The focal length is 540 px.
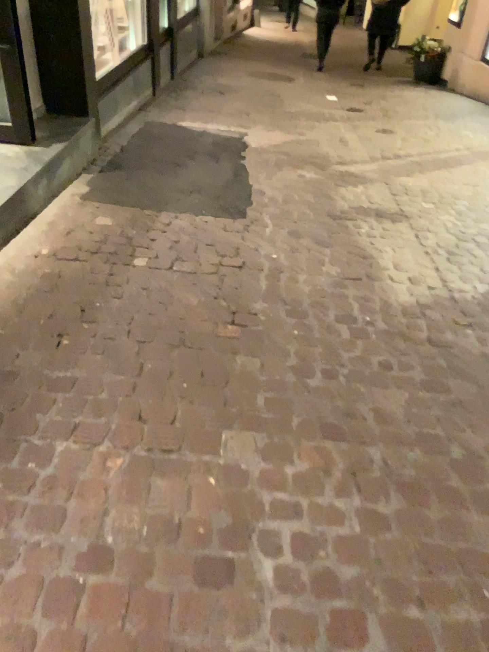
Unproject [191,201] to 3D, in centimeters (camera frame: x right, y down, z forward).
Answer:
(-33, -74, 338)

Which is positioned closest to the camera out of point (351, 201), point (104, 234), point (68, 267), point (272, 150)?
point (68, 267)

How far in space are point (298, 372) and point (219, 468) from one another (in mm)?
569

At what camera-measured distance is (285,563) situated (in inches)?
52.3

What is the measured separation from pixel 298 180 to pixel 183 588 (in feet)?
10.4

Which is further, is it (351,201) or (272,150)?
(272,150)

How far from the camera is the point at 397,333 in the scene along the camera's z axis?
229 cm

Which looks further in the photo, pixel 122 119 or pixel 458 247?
pixel 122 119

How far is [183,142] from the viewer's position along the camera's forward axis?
14.8ft

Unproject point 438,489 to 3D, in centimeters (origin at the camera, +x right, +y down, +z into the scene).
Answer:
(57, 50, 157)

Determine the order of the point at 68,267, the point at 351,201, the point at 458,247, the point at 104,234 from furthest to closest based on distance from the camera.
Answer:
the point at 351,201, the point at 458,247, the point at 104,234, the point at 68,267

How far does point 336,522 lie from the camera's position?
1441 mm

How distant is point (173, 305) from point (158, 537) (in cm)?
114

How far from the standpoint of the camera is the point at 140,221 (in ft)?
9.96

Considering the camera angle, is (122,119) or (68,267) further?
(122,119)

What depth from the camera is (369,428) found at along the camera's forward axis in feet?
5.78

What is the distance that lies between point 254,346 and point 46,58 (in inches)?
107

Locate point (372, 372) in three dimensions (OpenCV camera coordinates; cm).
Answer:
(49, 20, 204)

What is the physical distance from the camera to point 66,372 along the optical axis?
1.85 metres

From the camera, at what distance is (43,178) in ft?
9.96

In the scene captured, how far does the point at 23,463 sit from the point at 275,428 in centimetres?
76

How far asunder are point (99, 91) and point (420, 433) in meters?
3.45

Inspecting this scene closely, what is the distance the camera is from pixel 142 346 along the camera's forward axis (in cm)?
202
